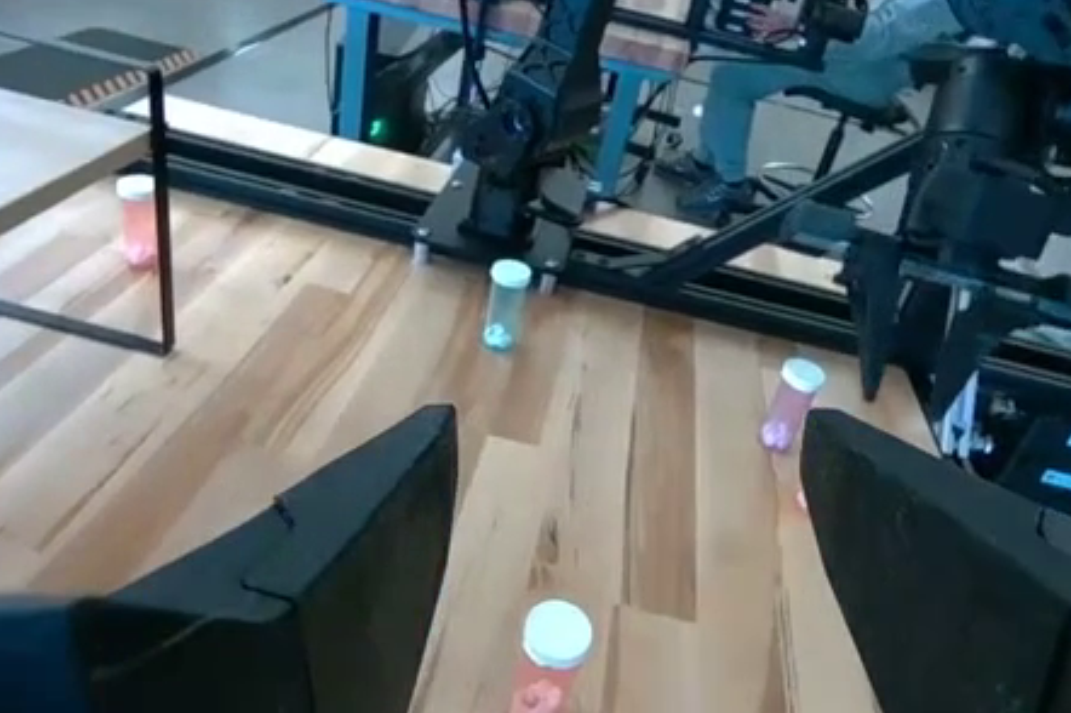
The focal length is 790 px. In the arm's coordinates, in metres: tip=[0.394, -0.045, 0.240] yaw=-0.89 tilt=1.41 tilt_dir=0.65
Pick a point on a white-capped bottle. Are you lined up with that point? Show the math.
White-capped bottle: pixel (546, 665)
Going straight down, the gripper lands: below the image
Offset right in the image ≈ 0.018 m
Offset up in the image ≈ 0.108 m
Image right, in the arm's axes = (cos(yaw), sin(yaw)) = (cos(-0.89), sin(-0.89)) = (0.629, -0.777)
Image up, in the arm's axes = (-sin(yaw), cos(yaw)) = (0.777, 0.629)
Move = offset right × image right + offset up × image up = 0.018 × (0.629, -0.777) + 0.108 × (0.777, 0.629) = (0.095, 0.054) m
New position = tip + move = (0.394, -0.045) + (0.095, 0.054) = (0.489, 0.009) m
Distance to move = √(0.095² + 0.054²) = 0.109 m
Lined up (within 0.02 m)? 0.109 ≥ 0.02, so no
